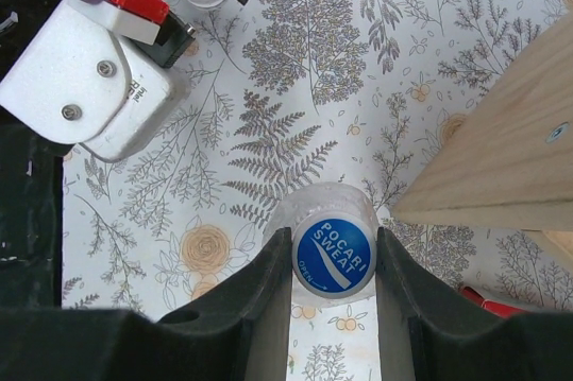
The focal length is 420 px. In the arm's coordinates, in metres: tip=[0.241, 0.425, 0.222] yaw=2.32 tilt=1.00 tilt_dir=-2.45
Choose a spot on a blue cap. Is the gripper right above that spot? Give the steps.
Blue cap: pixel (334, 243)
Going straight down, the gripper lands at: (336, 238)
Error right in the image ≈ -0.002 m
Error up in the image ≈ -0.002 m
Image right, in the arm's axes = (cos(yaw), sin(yaw)) = (cos(2.32), sin(2.32)) = (-0.681, 0.732)
Image up, in the arm's axes = (-sin(yaw), cos(yaw)) = (-0.732, -0.681)
Move = error right × image right + error up × image up = -0.002 × (-0.681, 0.732) + (-0.002) × (-0.732, -0.681) = (0.003, 0.000) m
Target = tip + move = (0.241, 0.425) + (0.003, 0.000) = (0.244, 0.425) m
Length of the move = √(0.003² + 0.000²) = 0.003 m
Lined up (within 0.02 m)? 0.003 < 0.02, so yes
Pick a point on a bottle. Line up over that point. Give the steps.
Bottle: pixel (332, 218)
Going straight down, the gripper lands at: (336, 238)
Error right in the image ≈ -0.002 m
Error up in the image ≈ 0.006 m
Image right, in the arm's axes = (cos(yaw), sin(yaw)) = (cos(2.32), sin(2.32)) = (-0.681, 0.732)
Image up, in the arm's axes = (-sin(yaw), cos(yaw)) = (-0.732, -0.681)
Move = error right × image right + error up × image up = -0.002 × (-0.681, 0.732) + 0.006 × (-0.732, -0.681) = (-0.003, -0.006) m
Target = tip + move = (0.241, 0.425) + (-0.003, -0.006) = (0.238, 0.419) m
Length of the move = √((-0.003)² + (-0.006)²) = 0.007 m
Lined up already (within 0.02 m)? 0.007 < 0.02, so yes
